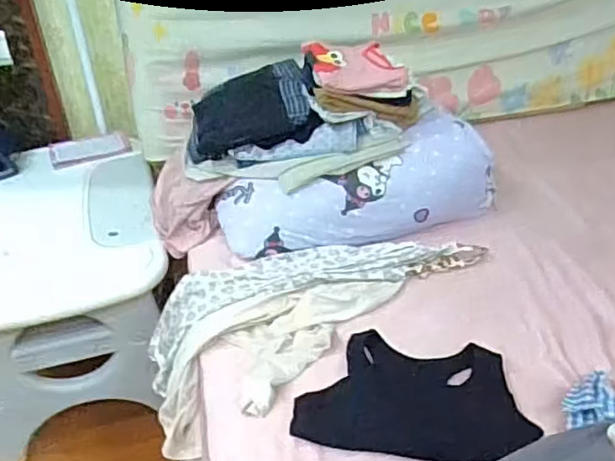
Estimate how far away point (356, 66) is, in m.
1.191
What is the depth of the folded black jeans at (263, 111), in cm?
127.1
